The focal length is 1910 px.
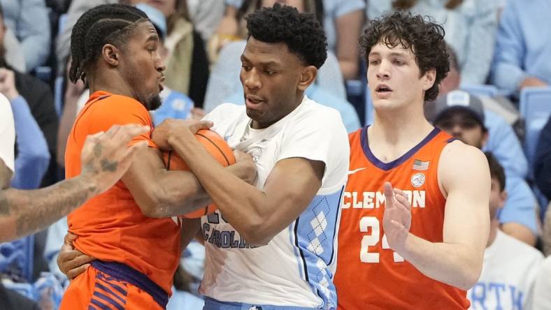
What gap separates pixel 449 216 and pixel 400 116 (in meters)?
1.04

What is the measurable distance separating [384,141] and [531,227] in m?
4.38

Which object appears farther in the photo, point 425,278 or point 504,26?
point 504,26

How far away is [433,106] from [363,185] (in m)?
4.94

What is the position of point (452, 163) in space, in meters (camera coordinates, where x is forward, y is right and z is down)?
(9.12, 0.84, 0.04)

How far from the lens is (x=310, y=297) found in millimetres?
7807

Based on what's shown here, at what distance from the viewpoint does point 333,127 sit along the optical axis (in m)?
7.97

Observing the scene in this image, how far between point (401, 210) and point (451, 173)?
113 centimetres

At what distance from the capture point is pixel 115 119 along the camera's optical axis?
7.38 meters

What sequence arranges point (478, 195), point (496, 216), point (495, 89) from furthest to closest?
point (495, 89) → point (496, 216) → point (478, 195)

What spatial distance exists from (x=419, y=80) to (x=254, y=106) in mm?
1878

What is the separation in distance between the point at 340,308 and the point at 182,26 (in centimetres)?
630

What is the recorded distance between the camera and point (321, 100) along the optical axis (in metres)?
14.3

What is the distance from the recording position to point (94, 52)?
7.85 m

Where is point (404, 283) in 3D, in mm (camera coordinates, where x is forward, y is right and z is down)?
(9201, 620, 620)

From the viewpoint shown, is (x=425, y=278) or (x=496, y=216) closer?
(x=425, y=278)

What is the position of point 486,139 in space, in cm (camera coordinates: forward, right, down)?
(1409, 155, -11)

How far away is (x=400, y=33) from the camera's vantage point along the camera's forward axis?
965cm

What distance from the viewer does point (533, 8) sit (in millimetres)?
17125

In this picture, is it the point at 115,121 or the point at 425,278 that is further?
the point at 425,278

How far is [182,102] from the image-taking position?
1414 cm

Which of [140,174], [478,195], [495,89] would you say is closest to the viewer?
[140,174]

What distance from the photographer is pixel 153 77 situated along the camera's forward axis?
797cm
